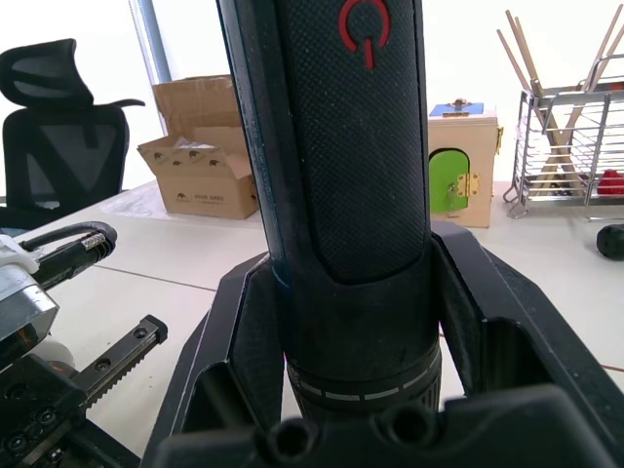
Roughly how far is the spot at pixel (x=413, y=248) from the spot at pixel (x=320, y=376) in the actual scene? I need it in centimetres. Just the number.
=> 3.5
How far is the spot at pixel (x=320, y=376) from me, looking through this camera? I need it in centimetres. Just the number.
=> 8.4
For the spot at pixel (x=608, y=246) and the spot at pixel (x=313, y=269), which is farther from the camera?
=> spot at pixel (x=608, y=246)
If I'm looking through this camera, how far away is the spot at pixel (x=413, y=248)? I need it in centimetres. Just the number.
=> 7.6
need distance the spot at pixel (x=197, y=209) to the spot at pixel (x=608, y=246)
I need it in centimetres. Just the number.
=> 50.9
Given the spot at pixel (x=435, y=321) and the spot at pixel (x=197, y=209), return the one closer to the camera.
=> spot at pixel (x=435, y=321)
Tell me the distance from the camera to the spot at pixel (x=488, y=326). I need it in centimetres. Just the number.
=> 6.0
